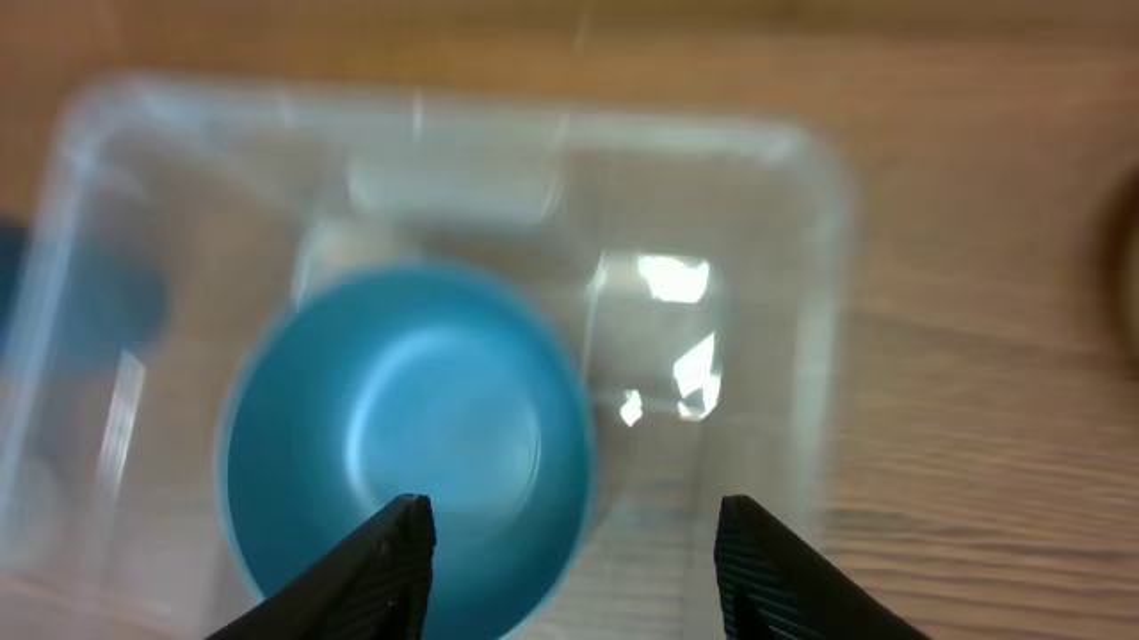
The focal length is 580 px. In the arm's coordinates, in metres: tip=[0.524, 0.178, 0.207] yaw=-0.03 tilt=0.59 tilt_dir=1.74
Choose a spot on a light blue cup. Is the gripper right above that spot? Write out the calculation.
Light blue cup: at (410, 393)
Spot straight below the gripper: (617, 443)
Error right in the picture ≈ -0.106 m
Error up in the picture ≈ 0.025 m
Picture right, in the arm's axes = (cos(yaw), sin(yaw)) = (cos(-0.03), sin(-0.03)) = (1.000, -0.030)
Picture up, in the arm's axes = (-sin(yaw), cos(yaw)) = (0.030, 1.000)
Move = error right * picture right + error up * picture up = -0.106 * (1.000, -0.030) + 0.025 * (0.030, 1.000) = (-0.105, 0.028) m
Target = tip + move = (0.524, 0.178) + (-0.105, 0.028) = (0.419, 0.206) m
Length of the move = sqrt((-0.105)^2 + 0.028^2) = 0.109 m
Lined up (within 0.02 m)? 0.109 >= 0.02, so no
